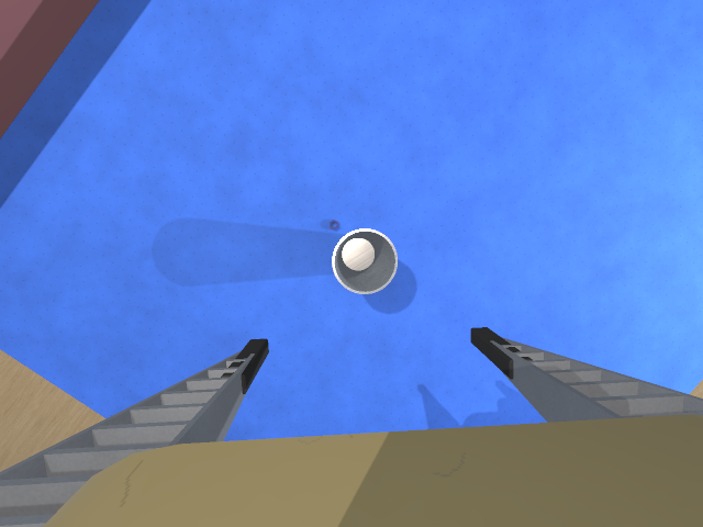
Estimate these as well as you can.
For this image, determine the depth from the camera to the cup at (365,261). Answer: It's roughly 49.7 cm from the lens.
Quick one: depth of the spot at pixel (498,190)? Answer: I'd say 50.0 cm.
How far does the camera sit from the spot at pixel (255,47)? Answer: Close to 45.9 cm.
